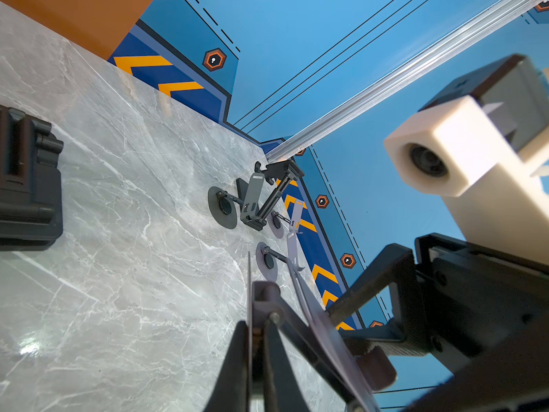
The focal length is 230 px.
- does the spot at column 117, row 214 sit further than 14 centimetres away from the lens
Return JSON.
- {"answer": true}
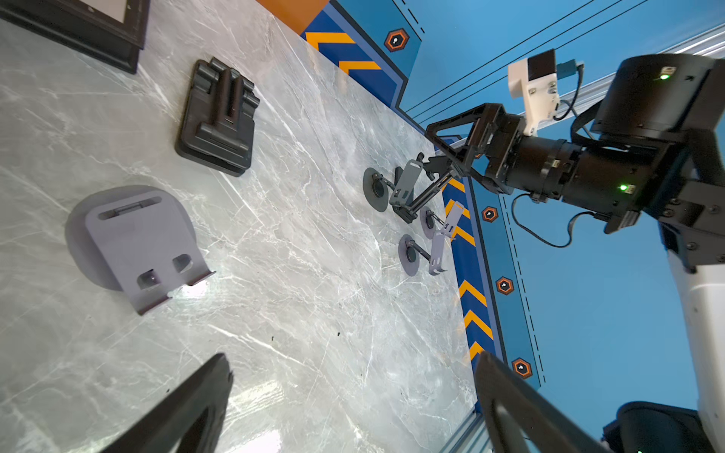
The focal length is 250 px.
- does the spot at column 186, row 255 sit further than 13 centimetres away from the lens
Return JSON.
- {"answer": true}
